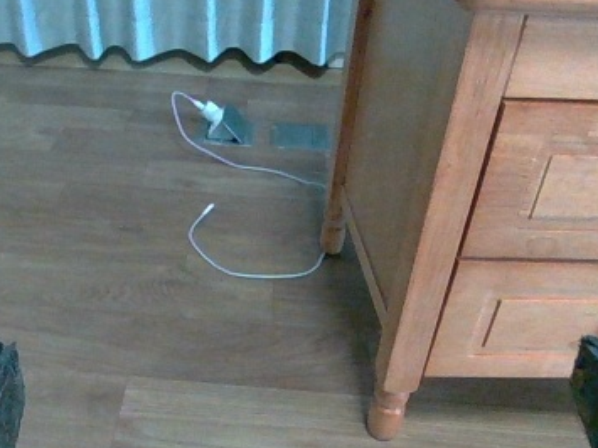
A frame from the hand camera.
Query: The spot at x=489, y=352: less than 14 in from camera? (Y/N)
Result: N.
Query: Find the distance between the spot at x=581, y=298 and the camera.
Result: 64.7 cm.
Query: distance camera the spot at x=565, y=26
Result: 49.6 cm.
